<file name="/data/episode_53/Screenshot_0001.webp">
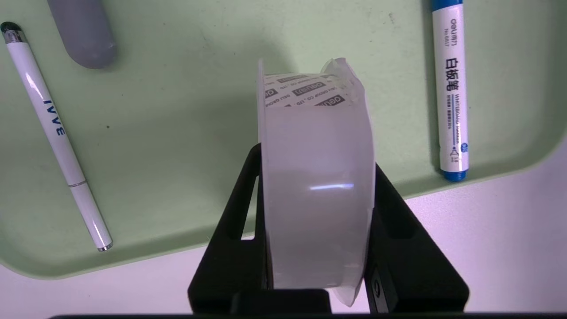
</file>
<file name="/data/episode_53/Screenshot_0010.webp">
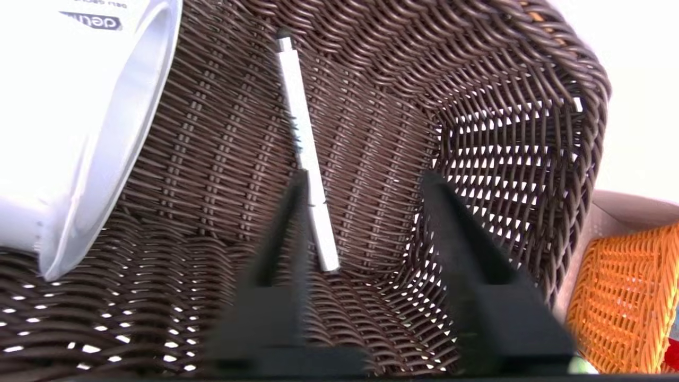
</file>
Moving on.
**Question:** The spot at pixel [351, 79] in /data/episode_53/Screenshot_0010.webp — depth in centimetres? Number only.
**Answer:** 22.8

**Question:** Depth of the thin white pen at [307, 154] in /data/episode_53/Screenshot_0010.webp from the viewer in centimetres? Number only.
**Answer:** 20.8

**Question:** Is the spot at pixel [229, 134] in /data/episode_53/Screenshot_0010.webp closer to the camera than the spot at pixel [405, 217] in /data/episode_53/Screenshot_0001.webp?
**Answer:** No.

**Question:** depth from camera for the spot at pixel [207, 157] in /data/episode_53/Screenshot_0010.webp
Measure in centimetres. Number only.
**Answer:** 19.0

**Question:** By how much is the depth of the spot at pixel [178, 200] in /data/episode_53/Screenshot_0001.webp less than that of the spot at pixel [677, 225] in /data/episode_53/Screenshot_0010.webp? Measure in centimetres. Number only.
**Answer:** 12.0

